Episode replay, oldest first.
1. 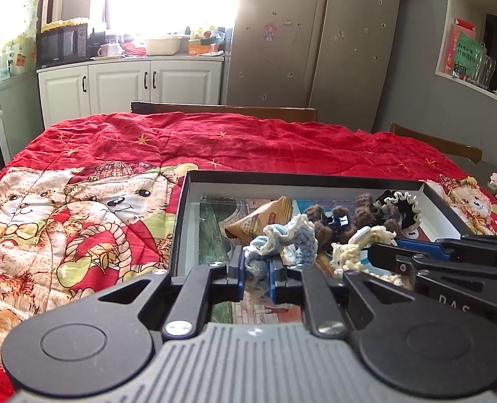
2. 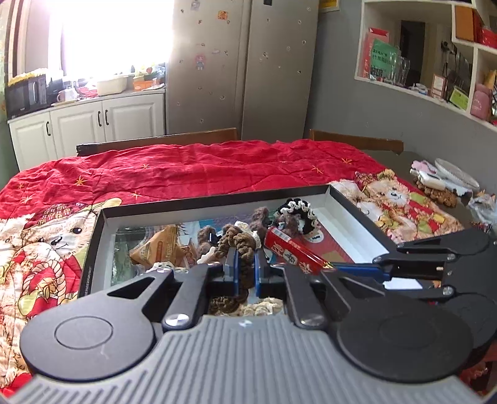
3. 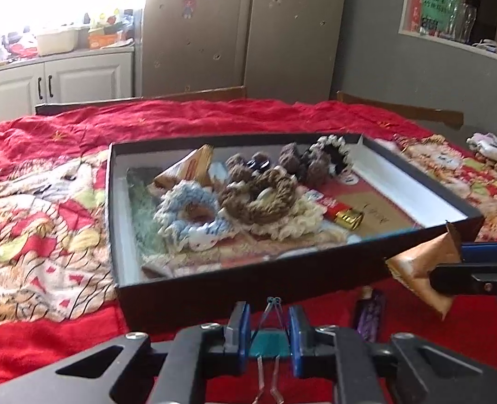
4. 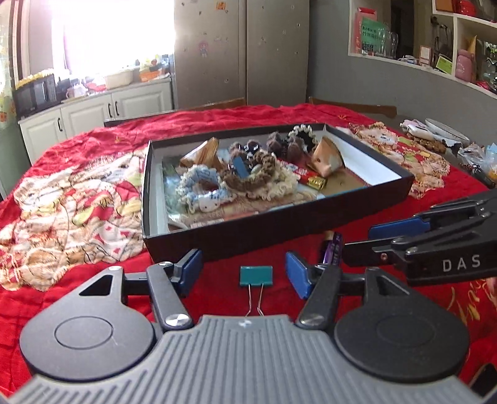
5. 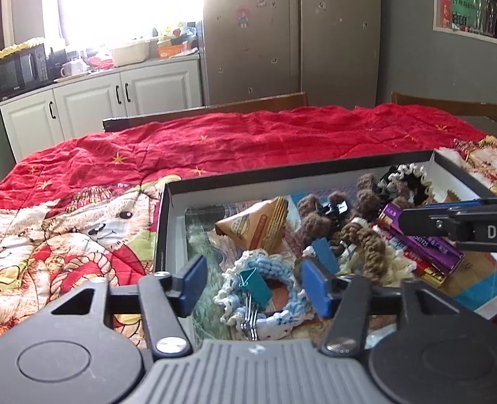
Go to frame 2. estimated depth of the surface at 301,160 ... 50.7 centimeters
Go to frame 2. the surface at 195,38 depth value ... 101.7 centimeters
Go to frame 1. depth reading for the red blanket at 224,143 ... 40.3 centimeters
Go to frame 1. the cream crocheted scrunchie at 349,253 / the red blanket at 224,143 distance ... 28.5 centimeters
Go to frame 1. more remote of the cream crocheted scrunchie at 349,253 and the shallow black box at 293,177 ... the shallow black box
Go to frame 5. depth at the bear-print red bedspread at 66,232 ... 27.2 centimeters
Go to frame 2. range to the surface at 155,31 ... 148.5 centimeters
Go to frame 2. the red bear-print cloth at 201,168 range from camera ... 41.4 centimeters
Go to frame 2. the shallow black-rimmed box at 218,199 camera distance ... 28.6 centimeters
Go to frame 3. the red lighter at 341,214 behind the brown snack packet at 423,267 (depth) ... 11.0 centimeters
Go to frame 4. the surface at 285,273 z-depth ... 18.4 centimeters
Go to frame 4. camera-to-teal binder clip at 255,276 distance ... 17.6 centimeters
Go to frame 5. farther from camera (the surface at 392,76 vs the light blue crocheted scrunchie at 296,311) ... the surface at 392,76
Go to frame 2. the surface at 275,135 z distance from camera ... 148.4 centimeters
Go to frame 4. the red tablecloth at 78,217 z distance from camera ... 23.5 centimeters
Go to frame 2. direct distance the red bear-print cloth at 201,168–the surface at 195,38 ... 102.5 centimeters
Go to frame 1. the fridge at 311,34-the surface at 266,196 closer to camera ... the surface at 266,196
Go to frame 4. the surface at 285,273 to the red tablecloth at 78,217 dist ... 25.3 centimeters
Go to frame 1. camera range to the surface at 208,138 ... 41.0 centimeters
